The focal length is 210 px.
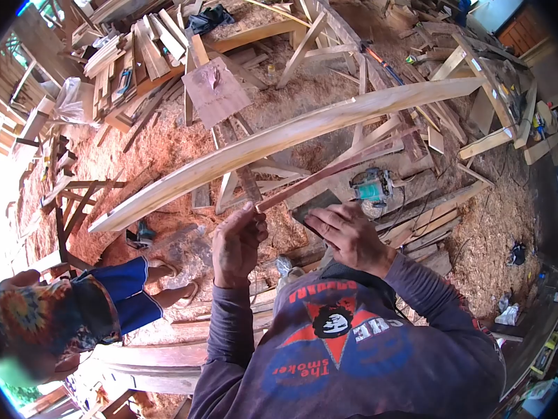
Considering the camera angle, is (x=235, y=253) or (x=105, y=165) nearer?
(x=235, y=253)

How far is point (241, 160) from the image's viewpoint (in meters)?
0.70

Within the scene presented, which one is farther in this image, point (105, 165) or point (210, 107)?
point (105, 165)

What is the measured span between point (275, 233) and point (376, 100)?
111.4cm

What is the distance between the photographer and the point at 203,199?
4.872ft

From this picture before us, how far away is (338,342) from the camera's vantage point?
0.863 feet

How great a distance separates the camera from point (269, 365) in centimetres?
25.9

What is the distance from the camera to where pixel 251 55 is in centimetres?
155.6

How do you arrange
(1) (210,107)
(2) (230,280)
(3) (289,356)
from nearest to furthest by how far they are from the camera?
(3) (289,356), (2) (230,280), (1) (210,107)

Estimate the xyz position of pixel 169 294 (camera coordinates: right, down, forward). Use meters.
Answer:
(-0.776, 0.595, 1.284)

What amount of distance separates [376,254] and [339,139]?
4.517 feet

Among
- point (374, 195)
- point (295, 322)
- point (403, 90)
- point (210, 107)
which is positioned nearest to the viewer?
point (295, 322)

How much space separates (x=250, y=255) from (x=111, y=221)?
2.060 feet

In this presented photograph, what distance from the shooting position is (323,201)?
424 millimetres

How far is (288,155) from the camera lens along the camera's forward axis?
5.054 ft

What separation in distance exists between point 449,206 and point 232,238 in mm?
1951

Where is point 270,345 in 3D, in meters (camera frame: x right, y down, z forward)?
(-0.014, 0.239, 0.322)

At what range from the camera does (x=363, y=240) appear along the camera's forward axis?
0.33 meters

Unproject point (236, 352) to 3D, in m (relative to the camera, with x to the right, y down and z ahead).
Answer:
(-0.082, 0.270, 0.335)

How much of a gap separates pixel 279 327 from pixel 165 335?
1.81 metres

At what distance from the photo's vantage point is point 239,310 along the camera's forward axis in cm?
34.0

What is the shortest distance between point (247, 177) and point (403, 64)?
86.85 inches

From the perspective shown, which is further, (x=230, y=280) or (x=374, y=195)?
(x=374, y=195)
